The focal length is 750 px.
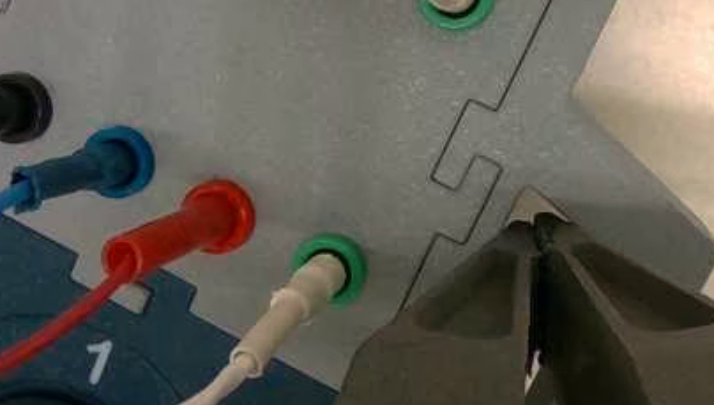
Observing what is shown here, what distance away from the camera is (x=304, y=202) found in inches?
6.12

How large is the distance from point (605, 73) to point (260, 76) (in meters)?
0.10

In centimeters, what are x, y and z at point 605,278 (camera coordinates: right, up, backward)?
(3.5, -1.1, -10.4)

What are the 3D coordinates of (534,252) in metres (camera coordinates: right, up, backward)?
(0.028, -0.008, -0.119)

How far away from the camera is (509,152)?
0.14 meters

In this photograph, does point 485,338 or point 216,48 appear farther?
point 216,48

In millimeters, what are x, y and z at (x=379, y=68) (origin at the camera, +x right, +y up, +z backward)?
(4, 26, -146)

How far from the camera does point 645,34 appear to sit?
193 millimetres

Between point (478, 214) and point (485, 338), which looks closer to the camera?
point (485, 338)

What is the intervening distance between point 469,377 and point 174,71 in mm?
101

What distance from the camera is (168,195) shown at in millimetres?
162

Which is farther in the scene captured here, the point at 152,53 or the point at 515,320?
the point at 152,53

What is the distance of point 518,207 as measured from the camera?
0.14 metres

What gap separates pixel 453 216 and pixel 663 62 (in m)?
0.09

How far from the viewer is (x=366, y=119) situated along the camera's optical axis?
5.84 inches

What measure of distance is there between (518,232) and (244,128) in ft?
0.20

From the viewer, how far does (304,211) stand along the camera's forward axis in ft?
0.51

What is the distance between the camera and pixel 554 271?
0.377 ft

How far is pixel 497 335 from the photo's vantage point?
0.292 ft

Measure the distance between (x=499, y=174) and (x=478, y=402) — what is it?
0.244 feet
